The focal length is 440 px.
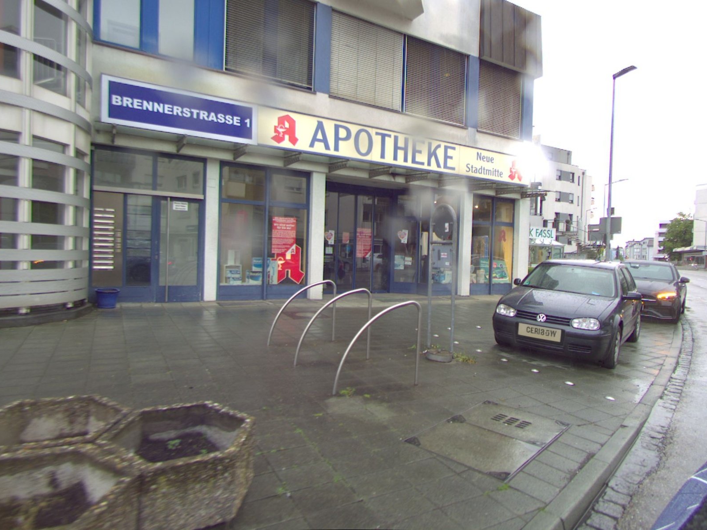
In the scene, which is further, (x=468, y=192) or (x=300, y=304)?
(x=468, y=192)

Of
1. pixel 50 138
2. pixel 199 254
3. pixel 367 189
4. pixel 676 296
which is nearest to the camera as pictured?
pixel 50 138

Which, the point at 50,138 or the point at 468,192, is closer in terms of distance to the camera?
the point at 50,138

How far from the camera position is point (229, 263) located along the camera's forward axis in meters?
10.1

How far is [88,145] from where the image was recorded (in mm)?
7945

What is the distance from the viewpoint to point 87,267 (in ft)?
27.7

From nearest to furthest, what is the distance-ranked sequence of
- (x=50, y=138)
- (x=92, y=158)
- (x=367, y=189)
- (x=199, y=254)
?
(x=50, y=138), (x=92, y=158), (x=199, y=254), (x=367, y=189)

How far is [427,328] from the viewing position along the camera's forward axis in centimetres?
781

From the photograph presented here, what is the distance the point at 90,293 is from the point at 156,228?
2483 mm

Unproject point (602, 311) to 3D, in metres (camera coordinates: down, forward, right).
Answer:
(0.63, 6.15, 3.50)

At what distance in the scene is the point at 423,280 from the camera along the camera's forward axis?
13.1 metres

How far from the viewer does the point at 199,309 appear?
879 centimetres

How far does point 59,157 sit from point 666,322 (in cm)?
1269

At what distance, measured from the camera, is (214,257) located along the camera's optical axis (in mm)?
11844

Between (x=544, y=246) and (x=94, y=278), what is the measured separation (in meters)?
30.3

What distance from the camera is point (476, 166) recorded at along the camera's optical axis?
13.0 m

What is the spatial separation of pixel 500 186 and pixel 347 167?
5444 millimetres

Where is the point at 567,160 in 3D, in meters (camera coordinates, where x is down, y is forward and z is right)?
(-14.76, 64.34, 31.45)

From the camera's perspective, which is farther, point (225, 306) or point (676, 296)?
point (676, 296)

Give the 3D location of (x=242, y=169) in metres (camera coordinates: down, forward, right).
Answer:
(-2.25, 10.68, -2.70)

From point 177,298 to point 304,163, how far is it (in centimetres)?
414

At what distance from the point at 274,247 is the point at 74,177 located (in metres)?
4.18

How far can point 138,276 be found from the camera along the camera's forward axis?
9.00 meters
